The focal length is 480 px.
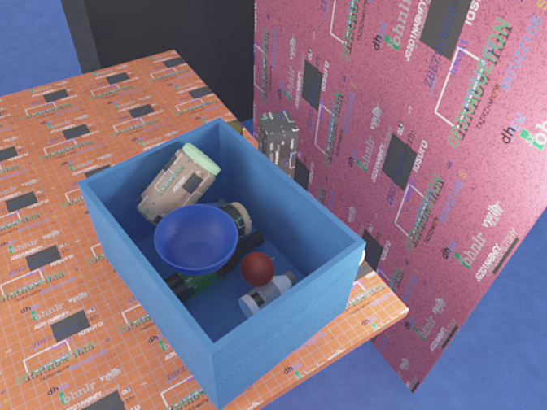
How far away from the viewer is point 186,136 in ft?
3.020

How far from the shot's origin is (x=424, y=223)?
127.8cm

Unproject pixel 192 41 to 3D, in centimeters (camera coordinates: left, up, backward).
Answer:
(36.2, 72.9, -214.9)

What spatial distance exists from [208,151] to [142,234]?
22.4cm

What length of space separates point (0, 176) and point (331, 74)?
2.949 feet

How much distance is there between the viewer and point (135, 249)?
740 mm

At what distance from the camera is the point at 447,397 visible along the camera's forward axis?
66.51 inches

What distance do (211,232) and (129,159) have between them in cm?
19.9

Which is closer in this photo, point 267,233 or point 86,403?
point 86,403

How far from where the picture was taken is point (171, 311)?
0.710 m

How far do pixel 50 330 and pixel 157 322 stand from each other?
0.657 feet

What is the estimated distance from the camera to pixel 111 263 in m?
0.962

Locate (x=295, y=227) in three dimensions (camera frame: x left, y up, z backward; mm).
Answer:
(-41, -43, -909)

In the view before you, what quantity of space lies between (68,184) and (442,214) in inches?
35.80

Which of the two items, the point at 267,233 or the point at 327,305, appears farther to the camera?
the point at 267,233

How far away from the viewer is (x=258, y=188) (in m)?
0.953

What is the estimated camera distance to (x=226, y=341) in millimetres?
646

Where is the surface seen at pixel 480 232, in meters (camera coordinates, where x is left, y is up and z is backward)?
(-0.484, -0.064, -1.115)

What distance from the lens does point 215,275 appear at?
0.920 metres

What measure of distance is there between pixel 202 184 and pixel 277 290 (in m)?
0.243
